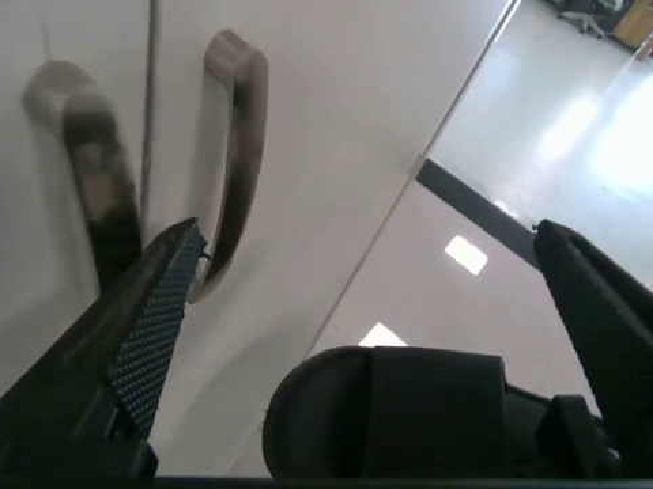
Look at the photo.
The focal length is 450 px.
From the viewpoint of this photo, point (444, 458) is 214 mm away.
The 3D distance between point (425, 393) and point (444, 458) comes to 32 mm.
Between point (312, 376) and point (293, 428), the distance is 29 mm.
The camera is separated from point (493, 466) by 213 mm.
